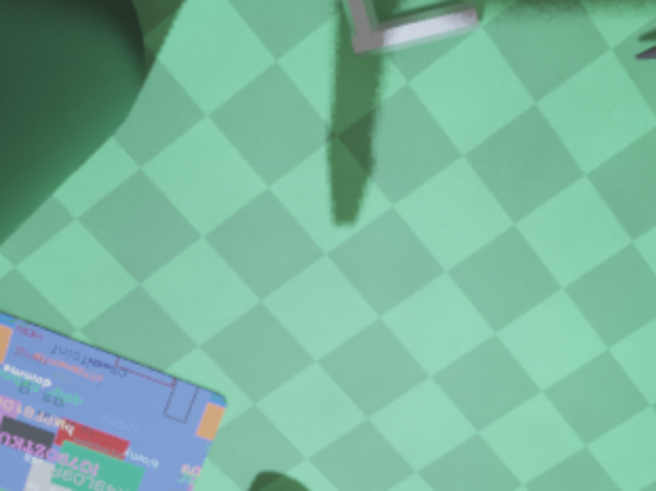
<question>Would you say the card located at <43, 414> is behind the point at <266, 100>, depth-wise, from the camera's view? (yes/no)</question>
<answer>yes</answer>
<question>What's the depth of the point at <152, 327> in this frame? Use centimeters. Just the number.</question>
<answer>24.2</answer>
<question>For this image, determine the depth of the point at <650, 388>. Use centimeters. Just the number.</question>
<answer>22.4</answer>
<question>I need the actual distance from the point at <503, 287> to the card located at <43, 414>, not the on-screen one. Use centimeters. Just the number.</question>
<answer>13.2</answer>
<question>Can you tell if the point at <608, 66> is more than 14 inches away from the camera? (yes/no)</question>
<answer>no</answer>
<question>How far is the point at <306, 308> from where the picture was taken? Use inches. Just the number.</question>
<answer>9.2</answer>
